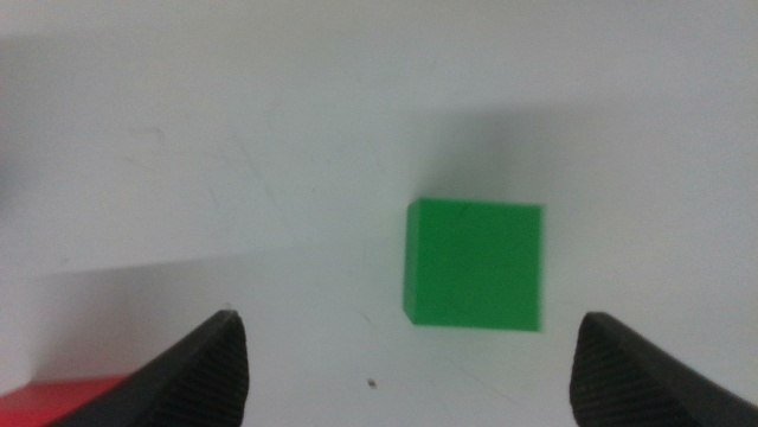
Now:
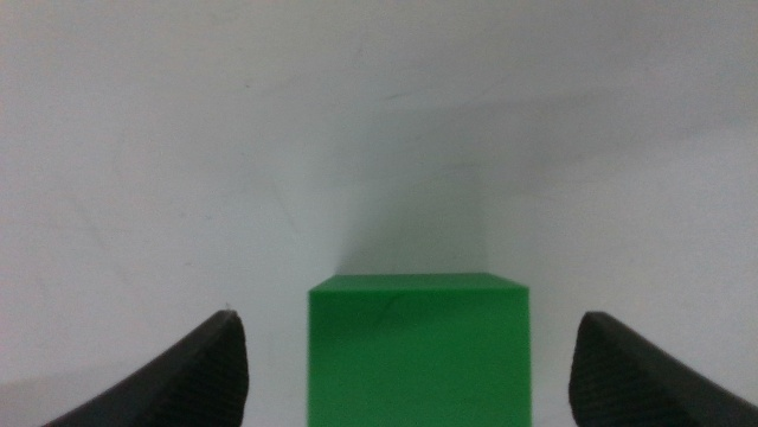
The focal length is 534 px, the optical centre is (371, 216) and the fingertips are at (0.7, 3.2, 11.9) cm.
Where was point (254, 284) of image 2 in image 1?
[356, 208]
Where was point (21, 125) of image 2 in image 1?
[207, 95]
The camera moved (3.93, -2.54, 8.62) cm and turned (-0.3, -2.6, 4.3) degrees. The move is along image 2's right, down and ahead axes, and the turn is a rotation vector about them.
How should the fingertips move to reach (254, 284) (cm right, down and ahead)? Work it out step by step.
Same point in image 1: (356, 208)
Lens distortion: small
Corrected for the turn = (356, 208) rotated by (0.3, 2.6, -4.3) degrees = (380, 205)
Disparity in x = 380 − 254 = 126 px
Pixels from centre = 380 − 371 = 9 px
Depth = (focal length × move right − pixels from centre × move ahead) ÷ disparity = (534 × 3.93 − 9 × 8.62) ÷ 126 = (2098.62 − 77.58) ÷ 126 = 2021.04 ÷ 126 = 16.0 cm
Right of the camera = (x − centre x) × depth ÷ focal length = (254 − 371) × 16.0 ÷ 534 = -3.5 cm
Down from the camera = (y − centre y) × depth ÷ focal length = (284 − 216) × 16.0 ÷ 534 = 2.0 cm
From the fingertips = (right, down, depth) − fingertips = (-3.5, 2.0, 16.0) − (0.7, 3.2, 11.9) = (-4.2, -1.2, 4.1) cm
Between the fingers? no
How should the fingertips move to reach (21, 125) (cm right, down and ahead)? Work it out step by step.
Same point in image 1: (207, 95)
Lens distortion: small
Corrected for the turn = (207, 95) rotated by (0.3, 2.6, -4.3) degrees = (224, 105)
Disparity in x = 224 − 21 = 203 px
Pixels from centre = 224 − 371 = -147 px
Depth = (focal length × move right − pixels from centre × move ahead) ÷ disparity = (534 × 3.93 − (-147) × 8.62) ÷ 203 = (2098.62 − (-1267.14)) ÷ 203 = 3365.76 ÷ 203 = 16.6 cm
Right of the camera = (x − centre x) × depth ÷ focal length = (21 − 371) × 16.6 ÷ 534 = -10.9 cm
Down from the camera = (y − centre y) × depth ÷ focal length = (125 − 216) × 16.6 ÷ 534 = -2.8 cm
From the fingertips = (right, down, depth) − fingertips = (-10.9, -2.8, 16.6) − (0.7, 3.2, 11.9) = (-11.6, -6.0, 4.7) cm
Between the fingers? no
